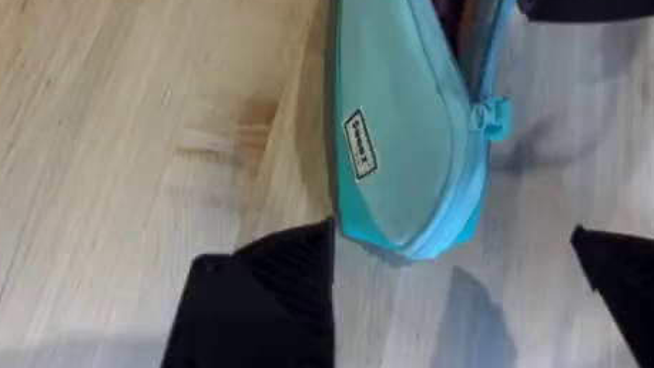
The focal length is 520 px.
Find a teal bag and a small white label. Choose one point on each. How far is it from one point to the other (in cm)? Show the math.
Teal bag: at (402, 197), depth ≈ 24.7 cm
Small white label: at (364, 157), depth ≈ 26.6 cm
Offset in the image plane ≈ 2.7 cm
Depth offset = 26.6 - 24.7 = 1.9 cm
Straight-line distance = sqrt(offset in the image plane^2 + depth offset^2) = sqrt(2.7^2 + 1.9^2) = 3.3 cm
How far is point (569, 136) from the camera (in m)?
0.35
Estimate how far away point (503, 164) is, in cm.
33.3
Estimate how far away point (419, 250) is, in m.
0.25
